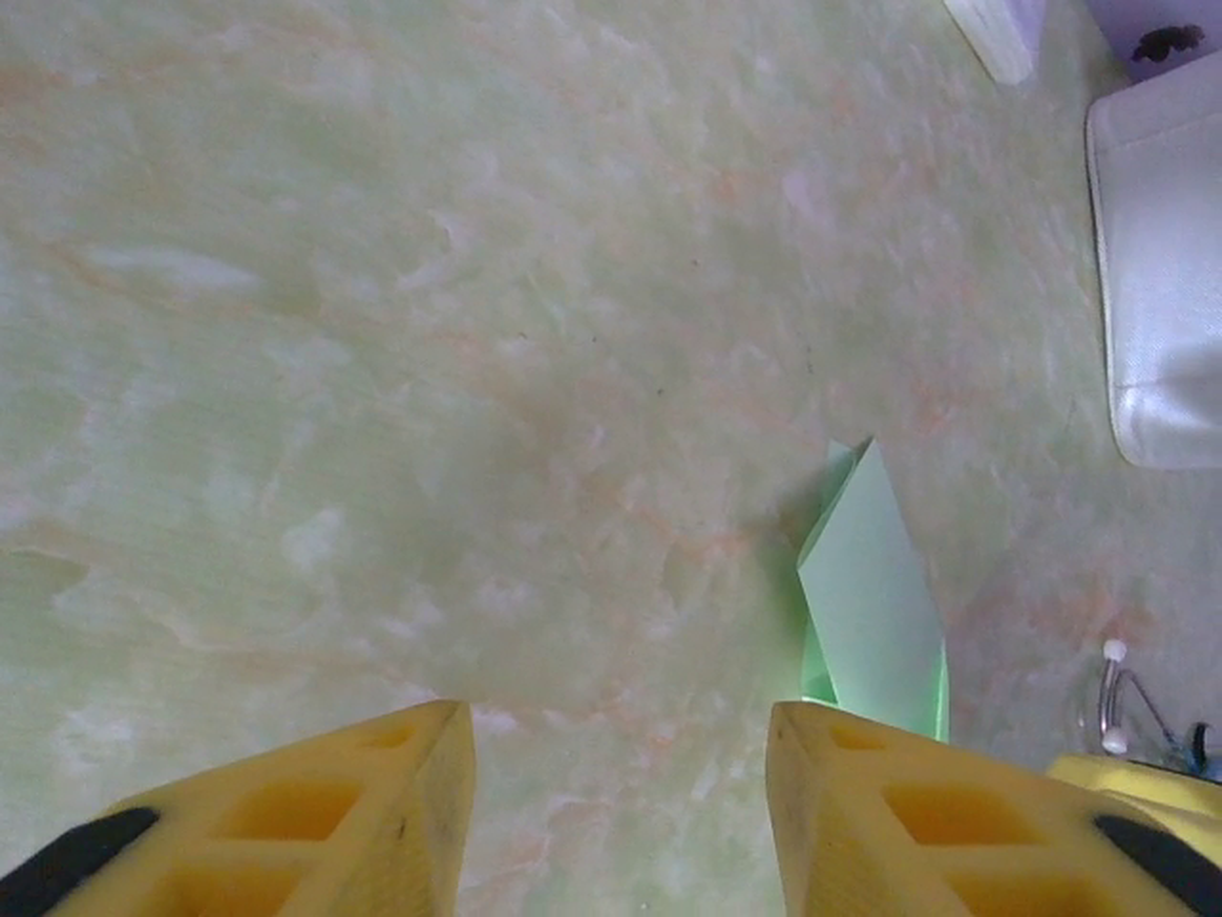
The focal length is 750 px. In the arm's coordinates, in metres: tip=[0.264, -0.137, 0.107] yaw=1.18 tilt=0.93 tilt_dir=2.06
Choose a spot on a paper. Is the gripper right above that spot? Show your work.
Paper: pixel (875, 648)
Where the gripper would land: (346, 636)
Offset right in the picture ≈ 0.196 m
Offset up in the picture ≈ -0.011 m
Picture right, in the arm's axes = (cos(yaw), sin(yaw)) = (cos(1.18), sin(1.18)) = (0.381, 0.925)
Picture up, in the arm's axes = (-sin(yaw), cos(yaw)) = (-0.925, 0.381)
Move = offset right · picture right + offset up · picture up = 0.196 · (0.381, 0.925) + (-0.011) · (-0.925, 0.381) = (0.085, 0.177) m
New position = tip + move = (0.264, -0.137) + (0.085, 0.177) = (0.349, 0.040) m
Distance to move = √(0.085² + 0.177²) = 0.196 m
Lined up (within 0.02 m)? 0.196 ≥ 0.02, so no
